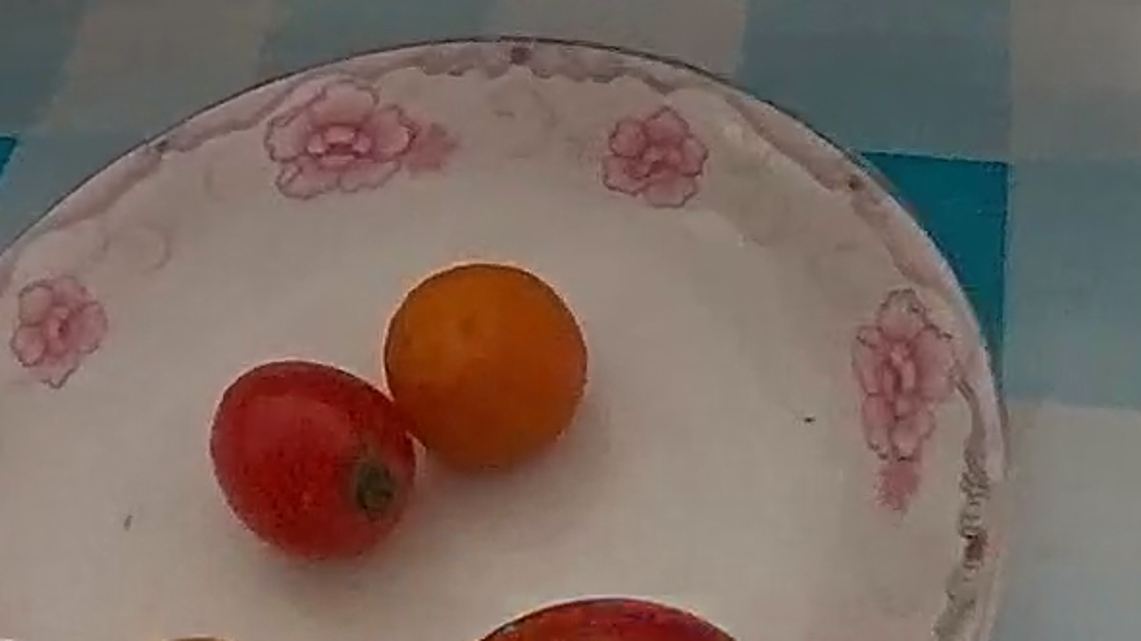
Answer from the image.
Query: Sweeping across the picture rightward, which of the red tomato at (308, 447) or the orange fruit at (480, 351) gets touched last?
Result: the orange fruit
Query: If a robot mixed up left and right and fetched what it thought was the right one of the orange fruit at (480, 351) and the red tomato at (308, 447) in this image, which would it bring, the red tomato at (308, 447) or the orange fruit at (480, 351)?
Result: the red tomato
